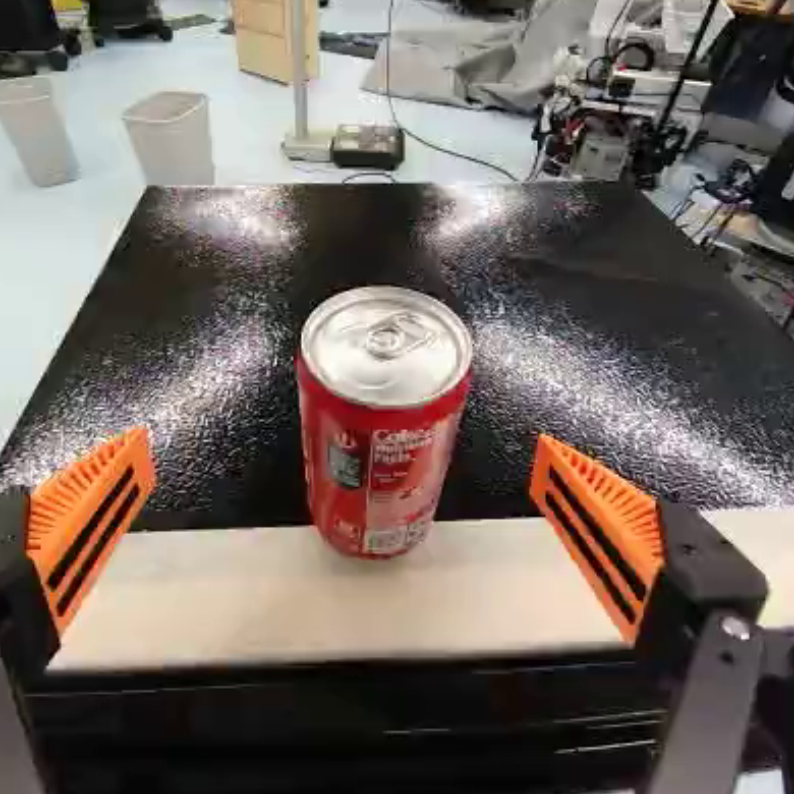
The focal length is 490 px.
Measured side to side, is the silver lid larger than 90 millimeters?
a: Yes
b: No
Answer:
b
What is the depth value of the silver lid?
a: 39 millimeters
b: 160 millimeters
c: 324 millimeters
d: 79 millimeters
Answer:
b
